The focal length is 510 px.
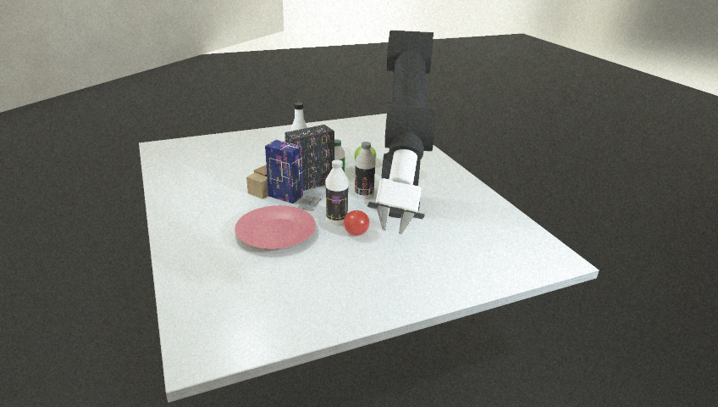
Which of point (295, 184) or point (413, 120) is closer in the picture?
point (413, 120)

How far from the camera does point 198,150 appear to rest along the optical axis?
6.399ft

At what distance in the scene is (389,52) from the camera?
128.2 cm

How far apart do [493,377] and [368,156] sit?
0.913 metres

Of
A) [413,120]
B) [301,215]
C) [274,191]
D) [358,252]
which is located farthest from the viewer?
[274,191]

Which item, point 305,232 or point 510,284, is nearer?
point 510,284

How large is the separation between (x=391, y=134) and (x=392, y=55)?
0.824 feet

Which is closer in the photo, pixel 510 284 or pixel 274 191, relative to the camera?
pixel 510 284

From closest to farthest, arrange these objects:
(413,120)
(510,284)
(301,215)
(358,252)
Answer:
1. (413,120)
2. (510,284)
3. (358,252)
4. (301,215)

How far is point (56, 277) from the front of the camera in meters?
2.210

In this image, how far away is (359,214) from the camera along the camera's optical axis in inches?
56.78

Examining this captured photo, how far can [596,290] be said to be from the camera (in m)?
2.245

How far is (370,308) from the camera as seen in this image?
1205 millimetres

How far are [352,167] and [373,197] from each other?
9.07 inches

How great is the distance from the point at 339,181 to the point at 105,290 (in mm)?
1306

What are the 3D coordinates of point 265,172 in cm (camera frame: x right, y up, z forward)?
(-31.1, 10.3, 168.4)

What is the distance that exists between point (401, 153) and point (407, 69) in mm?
238

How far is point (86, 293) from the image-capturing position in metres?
2.126

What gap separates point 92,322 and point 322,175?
1.109 meters

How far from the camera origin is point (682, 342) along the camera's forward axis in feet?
6.499

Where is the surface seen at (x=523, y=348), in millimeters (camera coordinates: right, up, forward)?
(628, -551, 1933)

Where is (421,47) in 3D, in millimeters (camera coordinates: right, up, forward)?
(156, 392, 1270)

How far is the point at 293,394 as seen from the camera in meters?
1.716
